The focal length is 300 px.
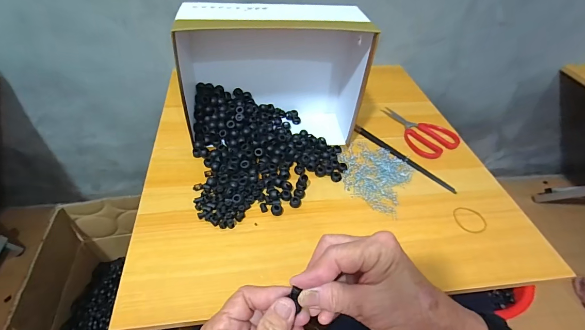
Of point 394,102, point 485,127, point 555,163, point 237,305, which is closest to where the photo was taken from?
point 237,305

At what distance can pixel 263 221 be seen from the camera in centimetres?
44.6

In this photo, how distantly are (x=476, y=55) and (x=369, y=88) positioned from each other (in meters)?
0.343

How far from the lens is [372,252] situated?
252 millimetres

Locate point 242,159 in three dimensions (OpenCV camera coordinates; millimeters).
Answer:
(-84, -9, 502)

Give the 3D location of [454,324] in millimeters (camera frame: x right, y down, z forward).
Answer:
(123, 121, 236)

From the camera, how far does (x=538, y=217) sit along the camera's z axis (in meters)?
1.199

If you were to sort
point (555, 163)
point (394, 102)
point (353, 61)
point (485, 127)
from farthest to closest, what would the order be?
point (555, 163)
point (485, 127)
point (394, 102)
point (353, 61)

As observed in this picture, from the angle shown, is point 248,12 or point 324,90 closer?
point 248,12

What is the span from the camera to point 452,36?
813 mm

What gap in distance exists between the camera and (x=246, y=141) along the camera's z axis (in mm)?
533

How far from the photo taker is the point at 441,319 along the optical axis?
0.236 m

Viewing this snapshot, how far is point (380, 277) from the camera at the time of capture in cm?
24.8

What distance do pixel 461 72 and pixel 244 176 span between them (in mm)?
759

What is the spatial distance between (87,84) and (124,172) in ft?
1.064

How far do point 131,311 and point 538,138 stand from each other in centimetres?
142.5

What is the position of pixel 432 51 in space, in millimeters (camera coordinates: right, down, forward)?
(384, -312, 849)

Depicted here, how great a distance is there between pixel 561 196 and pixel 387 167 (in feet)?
3.387

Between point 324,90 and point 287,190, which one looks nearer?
point 287,190

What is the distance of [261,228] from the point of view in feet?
1.439

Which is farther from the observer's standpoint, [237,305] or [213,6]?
[213,6]

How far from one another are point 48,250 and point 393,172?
0.735 metres

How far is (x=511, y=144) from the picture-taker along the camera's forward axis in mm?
1173
